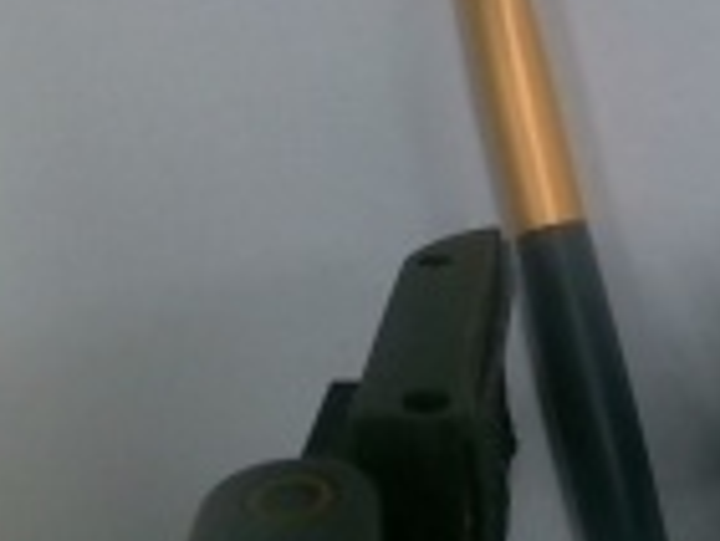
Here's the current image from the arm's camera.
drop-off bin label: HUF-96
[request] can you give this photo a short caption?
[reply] close-up against a plain grey background
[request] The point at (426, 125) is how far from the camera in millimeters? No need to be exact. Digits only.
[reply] 120
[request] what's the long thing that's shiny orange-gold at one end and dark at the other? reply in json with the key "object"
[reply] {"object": "a two-tone rod"}
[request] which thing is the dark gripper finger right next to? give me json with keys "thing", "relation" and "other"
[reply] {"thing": "gripper finger", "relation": "next to", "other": "long slim stick"}
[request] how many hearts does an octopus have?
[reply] an octopus has three hearts.
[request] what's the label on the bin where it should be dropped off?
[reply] the drop-off bin is labelled HUF-96.
